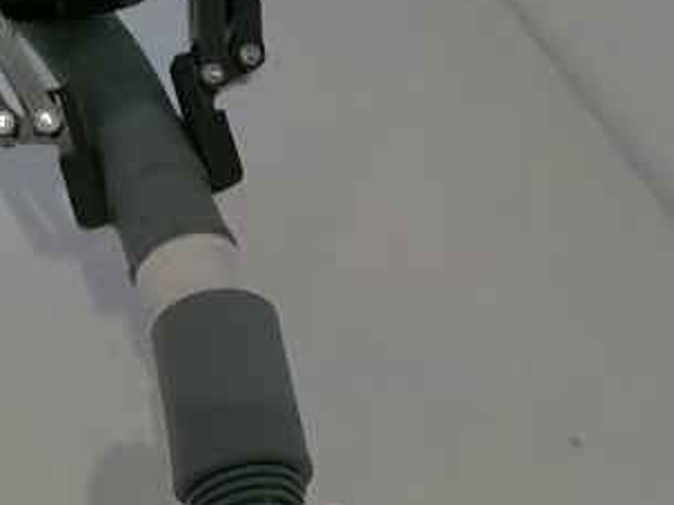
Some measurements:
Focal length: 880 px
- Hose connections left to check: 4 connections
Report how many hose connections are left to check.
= 4 connections
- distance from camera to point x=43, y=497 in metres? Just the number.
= 0.261
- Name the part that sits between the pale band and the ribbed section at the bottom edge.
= a smooth grey collar
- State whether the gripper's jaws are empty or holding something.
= holding something
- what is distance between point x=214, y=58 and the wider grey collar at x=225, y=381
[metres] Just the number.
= 0.076
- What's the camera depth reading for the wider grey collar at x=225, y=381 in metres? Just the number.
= 0.166
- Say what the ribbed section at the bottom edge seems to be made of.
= plastic
